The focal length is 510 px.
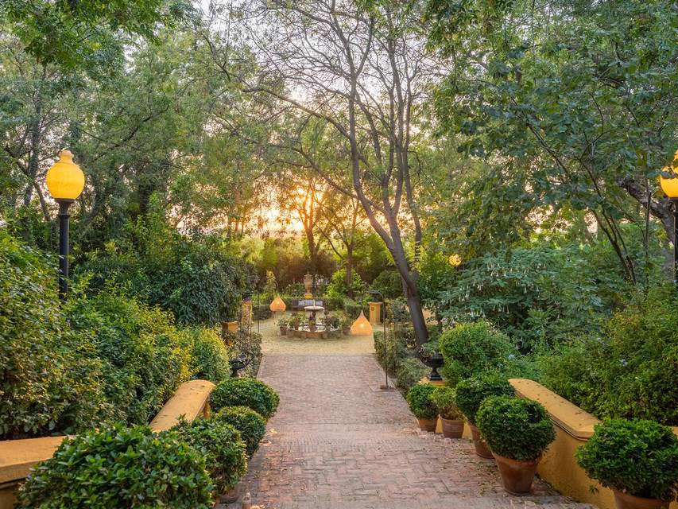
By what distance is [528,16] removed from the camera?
9131mm

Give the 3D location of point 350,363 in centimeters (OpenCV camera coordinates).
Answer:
(38, 338, 1591)

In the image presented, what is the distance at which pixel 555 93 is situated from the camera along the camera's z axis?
16.8 feet

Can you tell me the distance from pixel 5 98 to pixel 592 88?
1164 cm

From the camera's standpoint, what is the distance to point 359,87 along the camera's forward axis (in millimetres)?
12716

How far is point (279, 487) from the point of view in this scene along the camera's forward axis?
4716 mm

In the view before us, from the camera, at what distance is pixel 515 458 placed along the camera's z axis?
13.9 feet

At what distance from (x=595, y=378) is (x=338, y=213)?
23.0 meters

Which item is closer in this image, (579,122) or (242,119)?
(579,122)

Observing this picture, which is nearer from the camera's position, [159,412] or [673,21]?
[673,21]

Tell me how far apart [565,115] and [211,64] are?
30.9ft

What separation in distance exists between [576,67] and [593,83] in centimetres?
28

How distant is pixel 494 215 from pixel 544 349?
3534 millimetres

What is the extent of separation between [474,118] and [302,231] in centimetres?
2666

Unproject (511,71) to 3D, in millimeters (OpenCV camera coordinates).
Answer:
(1738, -1836, 5089)

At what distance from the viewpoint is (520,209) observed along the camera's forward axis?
5479 mm

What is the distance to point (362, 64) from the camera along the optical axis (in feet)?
40.0

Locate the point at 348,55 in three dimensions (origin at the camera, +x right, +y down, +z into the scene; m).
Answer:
(0.23, -4.70, 12.05)

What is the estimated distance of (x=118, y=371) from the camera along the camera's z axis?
4.33 meters

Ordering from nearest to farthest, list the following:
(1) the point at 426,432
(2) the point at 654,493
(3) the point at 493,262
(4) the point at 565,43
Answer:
(2) the point at 654,493 < (4) the point at 565,43 < (1) the point at 426,432 < (3) the point at 493,262

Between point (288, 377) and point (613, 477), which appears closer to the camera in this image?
point (613, 477)

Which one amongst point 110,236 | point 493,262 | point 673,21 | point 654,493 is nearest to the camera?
point 654,493

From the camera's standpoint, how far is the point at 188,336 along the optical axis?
27.5 ft
